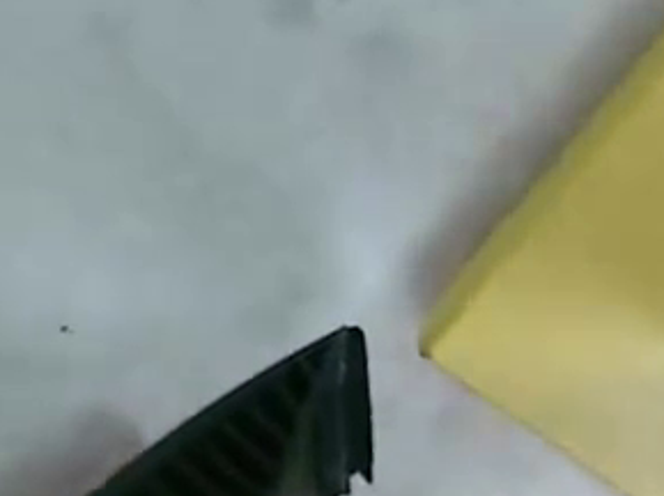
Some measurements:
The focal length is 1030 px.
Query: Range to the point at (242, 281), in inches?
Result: 5.4
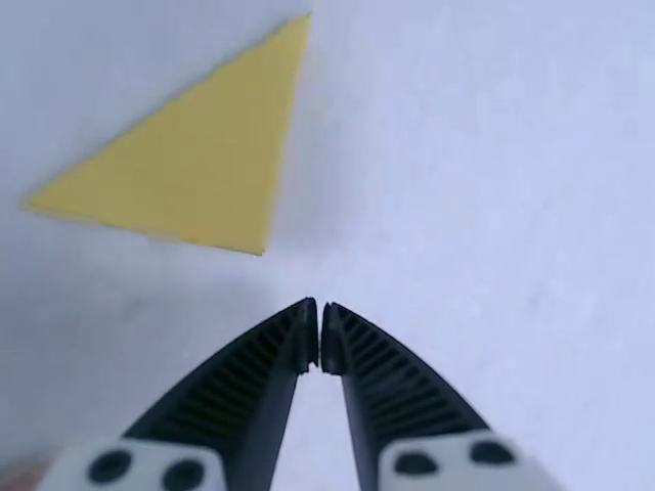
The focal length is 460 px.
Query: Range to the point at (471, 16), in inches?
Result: 5.8
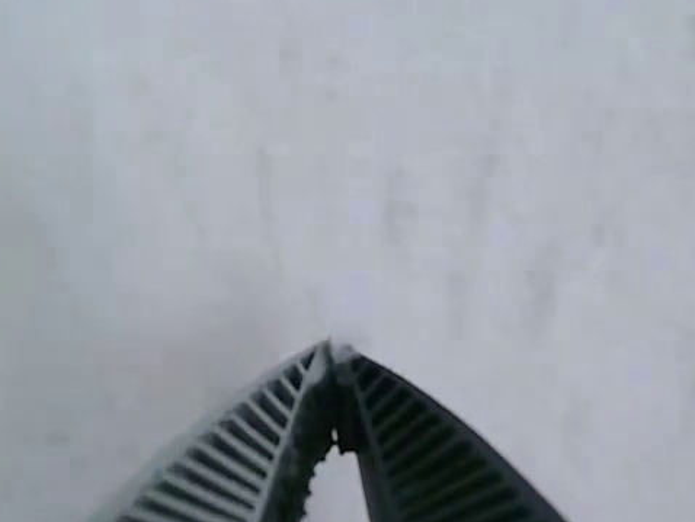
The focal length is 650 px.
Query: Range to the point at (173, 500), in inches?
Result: 3.4
